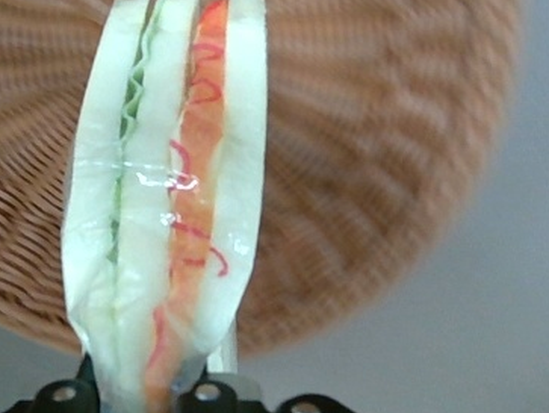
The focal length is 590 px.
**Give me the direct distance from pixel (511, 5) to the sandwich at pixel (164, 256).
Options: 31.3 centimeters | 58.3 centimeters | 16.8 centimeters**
16.8 centimeters

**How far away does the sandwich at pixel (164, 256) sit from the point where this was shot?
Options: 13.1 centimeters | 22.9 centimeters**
13.1 centimeters

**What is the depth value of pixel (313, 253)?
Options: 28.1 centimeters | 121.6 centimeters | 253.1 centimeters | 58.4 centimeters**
28.1 centimeters

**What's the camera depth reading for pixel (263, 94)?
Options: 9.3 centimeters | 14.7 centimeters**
14.7 centimeters

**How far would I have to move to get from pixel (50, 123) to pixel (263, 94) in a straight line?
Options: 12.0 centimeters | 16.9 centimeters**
16.9 centimeters

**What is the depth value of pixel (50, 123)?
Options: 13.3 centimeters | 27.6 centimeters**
27.6 centimeters

